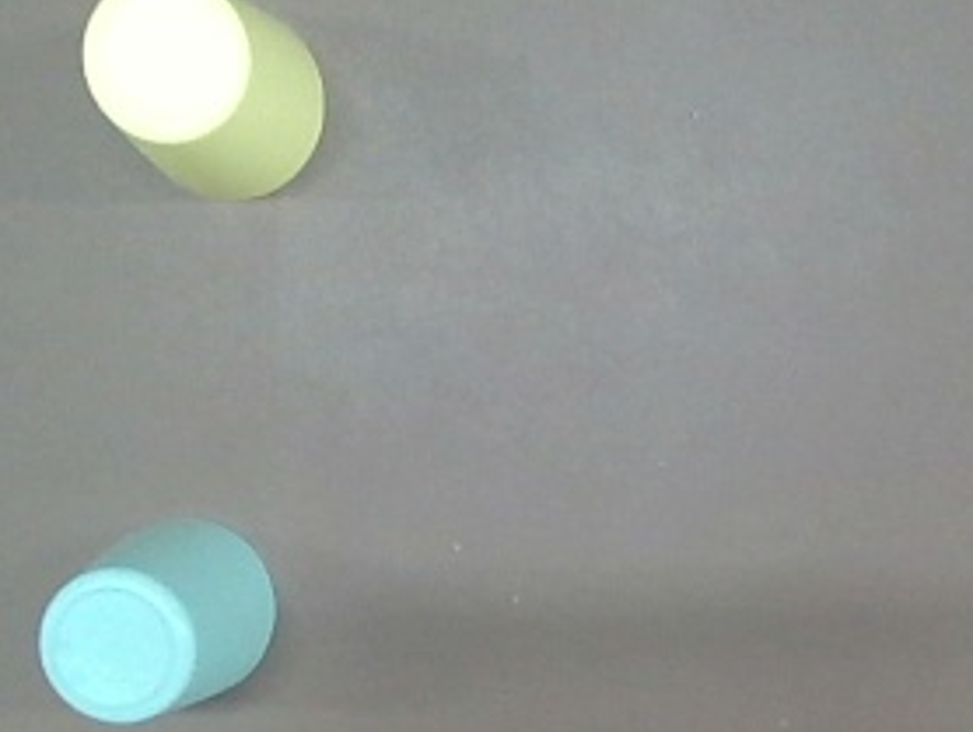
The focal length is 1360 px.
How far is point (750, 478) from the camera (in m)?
0.557
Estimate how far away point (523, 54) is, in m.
0.535
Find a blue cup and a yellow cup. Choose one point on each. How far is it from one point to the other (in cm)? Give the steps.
Blue cup: at (162, 625), depth ≈ 47.8 cm
Yellow cup: at (194, 71), depth ≈ 45.5 cm
Gap in the image plane ≈ 18.9 cm
Depth gap = 47.8 - 45.5 = 2.3 cm
Straight-line distance = sqrt(gap in the image plane^2 + depth gap^2) = sqrt(18.9^2 + 2.3^2) = 19.0 cm
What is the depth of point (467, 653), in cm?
56.6
